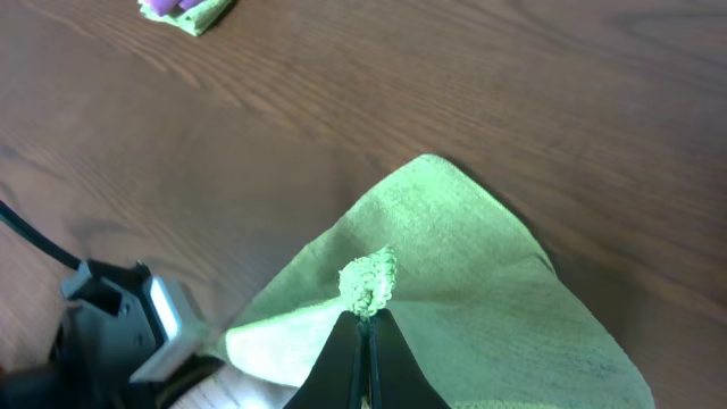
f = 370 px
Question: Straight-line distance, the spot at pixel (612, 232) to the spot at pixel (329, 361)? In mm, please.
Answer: 322 millimetres

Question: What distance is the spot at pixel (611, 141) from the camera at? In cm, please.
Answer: 32.8 centimetres

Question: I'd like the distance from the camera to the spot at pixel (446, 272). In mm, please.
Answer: 312 millimetres

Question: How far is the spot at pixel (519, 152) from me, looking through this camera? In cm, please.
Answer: 34.3 centimetres

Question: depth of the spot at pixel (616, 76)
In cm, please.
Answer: 34.6 centimetres

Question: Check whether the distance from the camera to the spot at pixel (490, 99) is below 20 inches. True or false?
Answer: True

